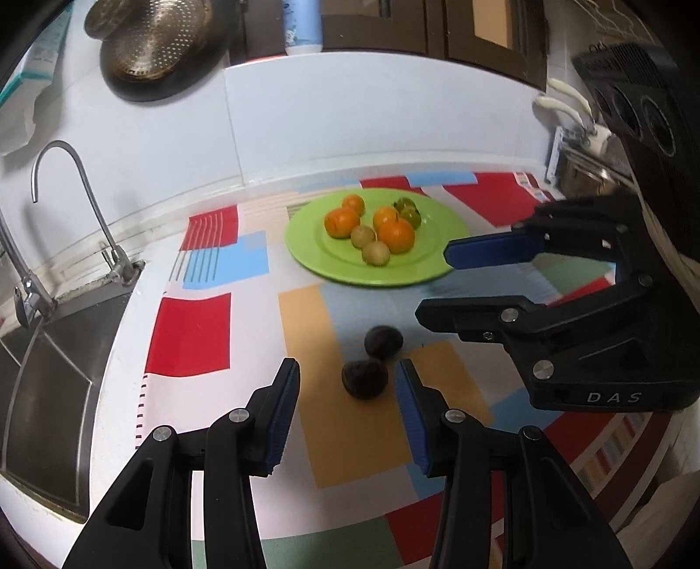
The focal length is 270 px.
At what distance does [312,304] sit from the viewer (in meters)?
0.25

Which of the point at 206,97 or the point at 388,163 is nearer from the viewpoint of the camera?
the point at 206,97

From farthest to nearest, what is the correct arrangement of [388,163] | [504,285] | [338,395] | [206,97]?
1. [388,163]
2. [206,97]
3. [504,285]
4. [338,395]

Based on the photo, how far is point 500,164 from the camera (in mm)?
467

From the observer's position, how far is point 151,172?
0.32m

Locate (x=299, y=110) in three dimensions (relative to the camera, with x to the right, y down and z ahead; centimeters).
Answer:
(-7.2, -28.4, 33.6)

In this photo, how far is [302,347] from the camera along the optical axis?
0.21 meters

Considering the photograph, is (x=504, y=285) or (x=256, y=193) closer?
(x=504, y=285)

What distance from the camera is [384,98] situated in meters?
0.35

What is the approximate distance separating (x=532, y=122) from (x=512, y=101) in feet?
0.30

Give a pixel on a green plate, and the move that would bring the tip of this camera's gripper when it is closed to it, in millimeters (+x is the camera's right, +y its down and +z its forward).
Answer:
[442,228], offset (120, -121, 183)

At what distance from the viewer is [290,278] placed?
0.28 meters

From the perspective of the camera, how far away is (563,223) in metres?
0.10

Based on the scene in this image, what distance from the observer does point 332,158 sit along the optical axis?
40.6cm

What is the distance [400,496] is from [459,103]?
0.57 meters

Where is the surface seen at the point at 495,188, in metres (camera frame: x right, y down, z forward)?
(0.290, -0.212, 0.438)

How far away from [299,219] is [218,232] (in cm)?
13.1

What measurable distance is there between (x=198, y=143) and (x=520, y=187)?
0.62 metres
